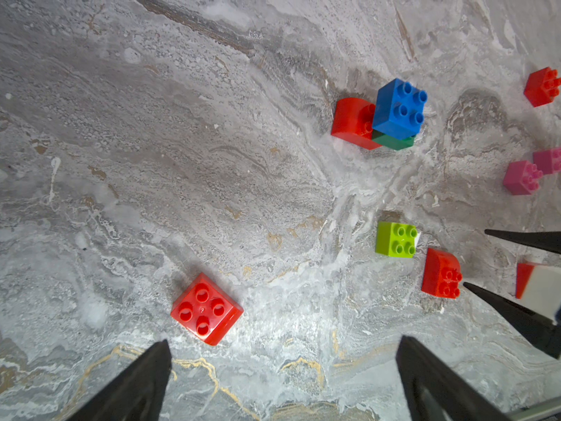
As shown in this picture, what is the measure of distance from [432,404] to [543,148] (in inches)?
17.52

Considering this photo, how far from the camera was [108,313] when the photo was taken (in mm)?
167

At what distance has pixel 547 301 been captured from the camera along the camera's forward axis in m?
0.16

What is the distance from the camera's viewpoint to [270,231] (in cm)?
20.5

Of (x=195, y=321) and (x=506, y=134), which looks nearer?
(x=195, y=321)

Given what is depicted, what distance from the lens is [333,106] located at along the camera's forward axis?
22.4cm

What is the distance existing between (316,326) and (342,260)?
0.207 ft

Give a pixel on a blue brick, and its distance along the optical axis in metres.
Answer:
[399,109], 0.172 metres

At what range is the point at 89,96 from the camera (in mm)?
163

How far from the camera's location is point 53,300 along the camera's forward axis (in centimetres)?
15.7

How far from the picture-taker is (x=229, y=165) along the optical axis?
0.19 meters

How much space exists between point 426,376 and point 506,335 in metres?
0.38

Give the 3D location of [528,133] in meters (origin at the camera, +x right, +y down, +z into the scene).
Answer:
(0.344, -0.100, 0.324)

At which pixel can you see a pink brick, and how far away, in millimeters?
(522, 177), 292 millimeters

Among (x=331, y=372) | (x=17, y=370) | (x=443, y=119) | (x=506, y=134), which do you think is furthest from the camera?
(x=506, y=134)

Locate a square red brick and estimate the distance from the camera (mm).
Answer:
[207, 308], 171 mm

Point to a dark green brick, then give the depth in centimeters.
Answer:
(392,142), 20.9 centimeters

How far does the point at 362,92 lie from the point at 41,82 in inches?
9.84

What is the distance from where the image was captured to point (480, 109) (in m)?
0.29

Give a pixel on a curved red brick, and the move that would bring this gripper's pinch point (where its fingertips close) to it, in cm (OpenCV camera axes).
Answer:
(351, 121), offset (6.1, -12.5, 11.5)

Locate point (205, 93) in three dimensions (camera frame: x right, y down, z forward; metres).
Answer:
(-0.058, -0.085, 0.187)

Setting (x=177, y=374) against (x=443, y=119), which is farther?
(x=443, y=119)
